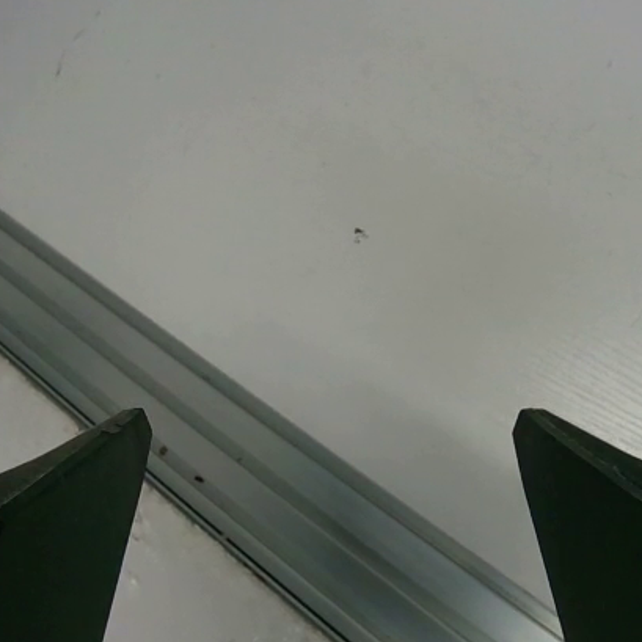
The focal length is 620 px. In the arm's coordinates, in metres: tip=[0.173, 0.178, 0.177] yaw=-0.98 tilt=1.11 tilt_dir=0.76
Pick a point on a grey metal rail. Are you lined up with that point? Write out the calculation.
Grey metal rail: pixel (432, 619)
Going straight down, the gripper lands at: (453, 450)
Gap right in the image ≈ -0.016 m
Gap up in the image ≈ -0.085 m
Image right, in the arm's axes = (cos(yaw), sin(yaw)) = (cos(-0.98), sin(-0.98)) = (0.557, -0.830)
Image up, in the arm's axes = (-sin(yaw), cos(yaw)) = (0.830, 0.557)
Move = gap right × image right + gap up × image up = -0.016 × (0.557, -0.830) + (-0.085) × (0.830, 0.557) = (-0.079, -0.034) m
Target = tip + move = (0.173, 0.178) + (-0.079, -0.034) = (0.094, 0.144) m
Distance to move = √((-0.079)² + (-0.034)²) = 0.086 m
Lined up (within 0.02 m)? 0.086 ≥ 0.02, so no
